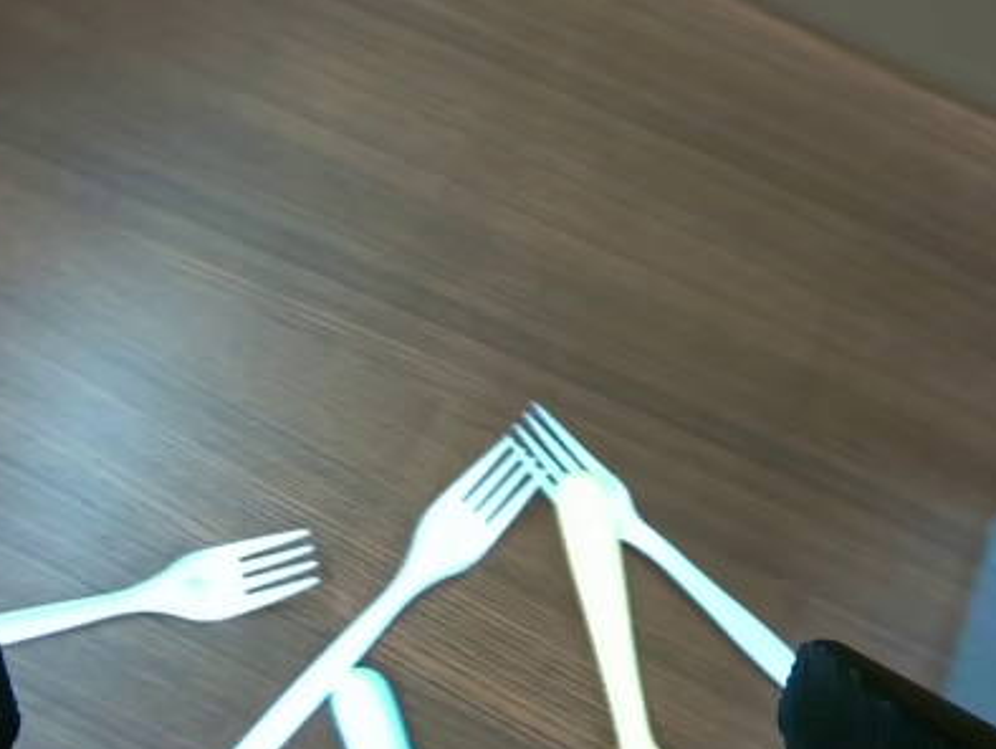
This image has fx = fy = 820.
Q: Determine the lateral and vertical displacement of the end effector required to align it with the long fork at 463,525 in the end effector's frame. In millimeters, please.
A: 24 to the right; 121 down
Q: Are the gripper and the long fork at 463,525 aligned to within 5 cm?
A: no
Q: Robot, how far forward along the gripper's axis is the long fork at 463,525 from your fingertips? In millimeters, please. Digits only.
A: 201
